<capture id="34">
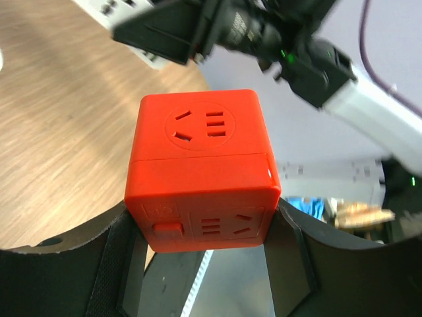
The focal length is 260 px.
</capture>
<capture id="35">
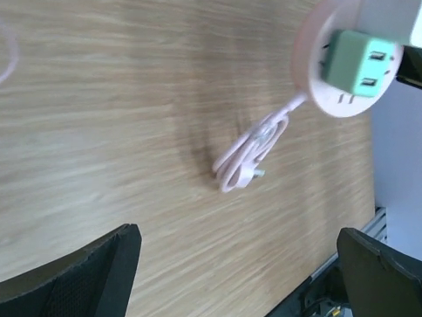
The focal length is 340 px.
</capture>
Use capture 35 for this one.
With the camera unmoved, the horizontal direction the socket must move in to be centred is left.
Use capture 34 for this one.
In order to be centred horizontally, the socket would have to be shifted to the right.
